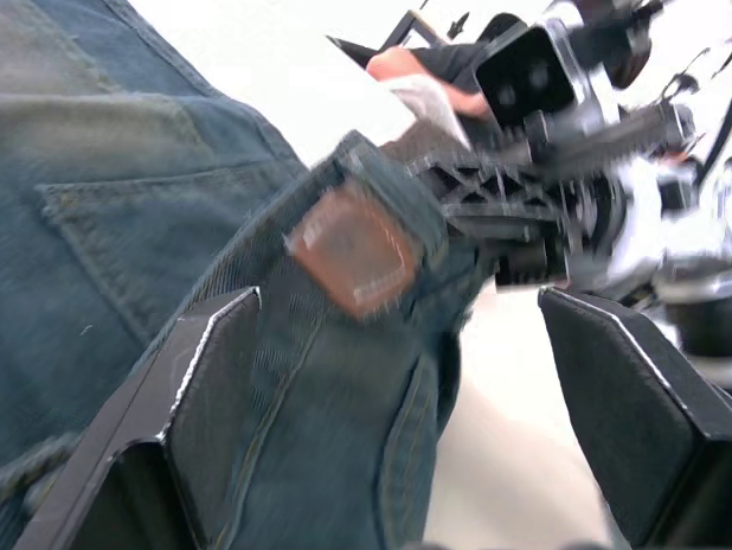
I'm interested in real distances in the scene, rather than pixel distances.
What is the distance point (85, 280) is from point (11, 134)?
0.062 m

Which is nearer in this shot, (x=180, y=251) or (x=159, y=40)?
(x=180, y=251)

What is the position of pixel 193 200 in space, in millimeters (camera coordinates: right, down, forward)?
(-76, -32, 204)

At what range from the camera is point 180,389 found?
0.199 ft

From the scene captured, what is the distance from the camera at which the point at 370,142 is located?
137 mm

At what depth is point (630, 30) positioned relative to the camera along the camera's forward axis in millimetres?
179

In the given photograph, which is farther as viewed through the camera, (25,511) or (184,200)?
(184,200)

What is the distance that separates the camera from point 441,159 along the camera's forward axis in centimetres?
14.2

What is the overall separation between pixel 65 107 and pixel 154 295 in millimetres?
94

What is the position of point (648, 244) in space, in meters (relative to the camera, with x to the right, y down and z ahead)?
(0.115, -0.012, 0.189)

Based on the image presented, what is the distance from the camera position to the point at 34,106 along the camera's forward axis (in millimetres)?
175

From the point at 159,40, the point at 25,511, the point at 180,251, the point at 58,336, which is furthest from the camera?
the point at 159,40

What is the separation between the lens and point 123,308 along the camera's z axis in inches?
5.78

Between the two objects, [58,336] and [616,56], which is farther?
[616,56]

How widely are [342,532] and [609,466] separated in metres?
0.095

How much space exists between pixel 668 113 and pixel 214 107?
22.3 cm

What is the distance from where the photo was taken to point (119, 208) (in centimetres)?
17.0

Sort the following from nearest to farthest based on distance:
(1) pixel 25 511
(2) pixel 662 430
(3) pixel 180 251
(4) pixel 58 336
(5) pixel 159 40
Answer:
1. (2) pixel 662 430
2. (1) pixel 25 511
3. (4) pixel 58 336
4. (3) pixel 180 251
5. (5) pixel 159 40

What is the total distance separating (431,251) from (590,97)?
4.56 inches

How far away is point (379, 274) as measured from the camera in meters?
0.124

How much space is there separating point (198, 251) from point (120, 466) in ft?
0.463

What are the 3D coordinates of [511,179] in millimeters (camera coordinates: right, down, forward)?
(48, -32, 156)

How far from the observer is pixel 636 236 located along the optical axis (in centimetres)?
18.6
